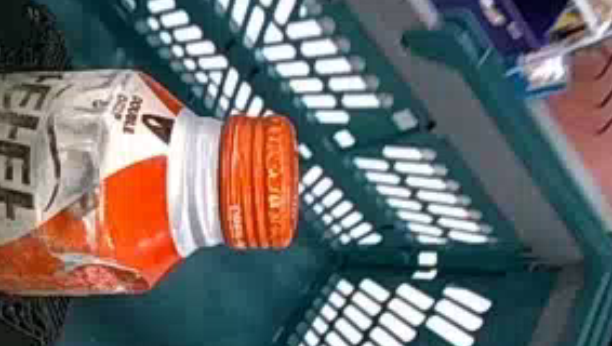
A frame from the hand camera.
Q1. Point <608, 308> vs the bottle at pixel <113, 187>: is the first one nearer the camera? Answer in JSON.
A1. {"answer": false}

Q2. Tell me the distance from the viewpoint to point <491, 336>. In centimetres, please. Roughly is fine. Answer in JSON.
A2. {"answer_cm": 29}

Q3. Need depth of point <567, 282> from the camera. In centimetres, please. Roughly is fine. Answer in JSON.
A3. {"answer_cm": 28}

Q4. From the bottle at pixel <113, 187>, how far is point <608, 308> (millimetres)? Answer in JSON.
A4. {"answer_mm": 260}

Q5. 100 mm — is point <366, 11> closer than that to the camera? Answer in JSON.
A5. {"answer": false}

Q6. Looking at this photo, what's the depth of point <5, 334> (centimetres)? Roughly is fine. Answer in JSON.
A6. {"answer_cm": 13}

